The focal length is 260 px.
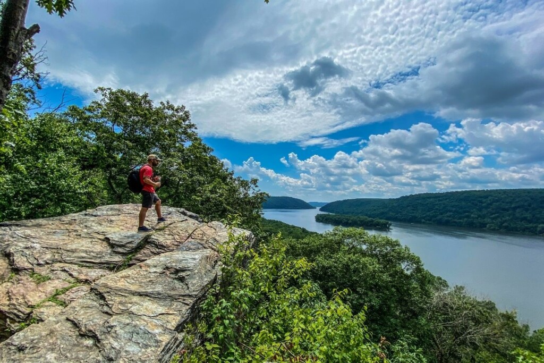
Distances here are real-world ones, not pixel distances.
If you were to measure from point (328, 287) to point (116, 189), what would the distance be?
1702cm

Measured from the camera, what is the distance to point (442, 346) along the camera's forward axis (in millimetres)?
20391

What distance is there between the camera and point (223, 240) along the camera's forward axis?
288 inches

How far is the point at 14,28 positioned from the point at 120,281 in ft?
13.3

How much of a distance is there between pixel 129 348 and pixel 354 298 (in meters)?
17.8

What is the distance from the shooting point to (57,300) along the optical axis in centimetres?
461

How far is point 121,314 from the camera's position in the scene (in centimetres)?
400

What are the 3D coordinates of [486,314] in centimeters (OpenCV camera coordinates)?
(2053, 1274, 2484)

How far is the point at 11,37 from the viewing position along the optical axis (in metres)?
3.00

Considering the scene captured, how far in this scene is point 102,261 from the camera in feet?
19.5

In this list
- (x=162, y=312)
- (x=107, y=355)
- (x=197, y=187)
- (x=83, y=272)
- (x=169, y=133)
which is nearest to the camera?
(x=107, y=355)

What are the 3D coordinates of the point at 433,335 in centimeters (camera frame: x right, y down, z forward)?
(1206, 1153, 1945)

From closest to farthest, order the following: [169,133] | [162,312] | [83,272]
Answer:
[162,312] < [83,272] < [169,133]

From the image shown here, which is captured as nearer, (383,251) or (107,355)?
(107,355)

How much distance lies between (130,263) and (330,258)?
1814 cm

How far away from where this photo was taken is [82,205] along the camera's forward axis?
11.4 m

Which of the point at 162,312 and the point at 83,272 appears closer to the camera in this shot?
the point at 162,312

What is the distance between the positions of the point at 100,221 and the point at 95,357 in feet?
18.5

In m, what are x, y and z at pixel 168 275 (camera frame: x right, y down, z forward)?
(-2.02, 1.83, 5.07)

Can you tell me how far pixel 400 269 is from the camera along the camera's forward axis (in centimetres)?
2103

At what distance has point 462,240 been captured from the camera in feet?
249

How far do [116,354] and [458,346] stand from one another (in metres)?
26.3
